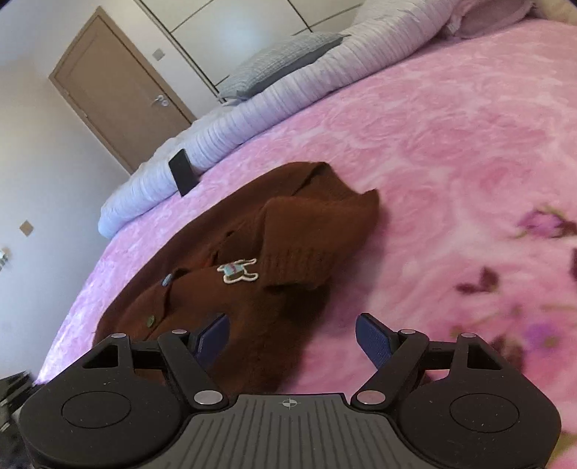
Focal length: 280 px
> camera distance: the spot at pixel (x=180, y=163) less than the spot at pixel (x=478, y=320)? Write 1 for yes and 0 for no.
0
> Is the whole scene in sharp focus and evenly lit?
The room is softly lit and clear enough to make out, but parts of the image look somewhat blurry.
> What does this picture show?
A black gripper is in front of a brown garment lying on a bed with a pink floral sheet, with bedding, a door and white cabinets behind.
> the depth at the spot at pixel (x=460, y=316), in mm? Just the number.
158
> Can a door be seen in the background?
Yes, a brown one.
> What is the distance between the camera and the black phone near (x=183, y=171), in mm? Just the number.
782
